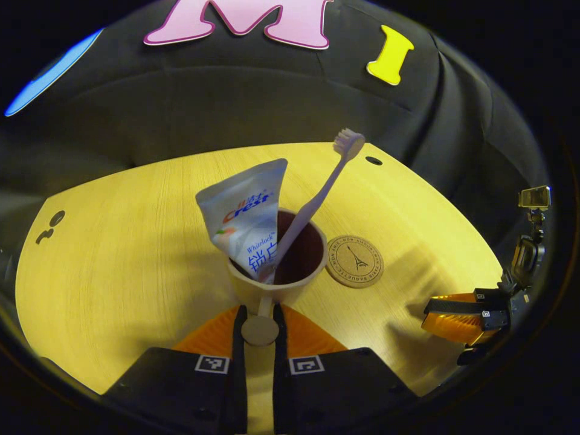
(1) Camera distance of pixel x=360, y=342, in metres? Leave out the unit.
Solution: 0.171
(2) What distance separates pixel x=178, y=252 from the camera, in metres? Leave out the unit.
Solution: 0.219
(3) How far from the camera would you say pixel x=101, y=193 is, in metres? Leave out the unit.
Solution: 0.269
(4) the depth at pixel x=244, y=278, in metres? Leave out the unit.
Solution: 0.113
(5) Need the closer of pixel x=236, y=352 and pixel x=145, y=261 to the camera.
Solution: pixel x=236, y=352
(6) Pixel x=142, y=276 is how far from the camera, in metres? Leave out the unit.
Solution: 0.180
